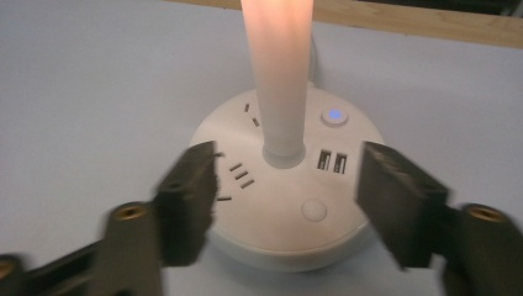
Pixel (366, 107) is 0 centimeters above the tabletop.
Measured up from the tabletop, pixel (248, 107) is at 3 centimeters.
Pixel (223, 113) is 3 centimeters above the tabletop.
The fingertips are 6 centimeters off the tabletop.
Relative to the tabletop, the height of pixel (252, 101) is 3 centimeters.
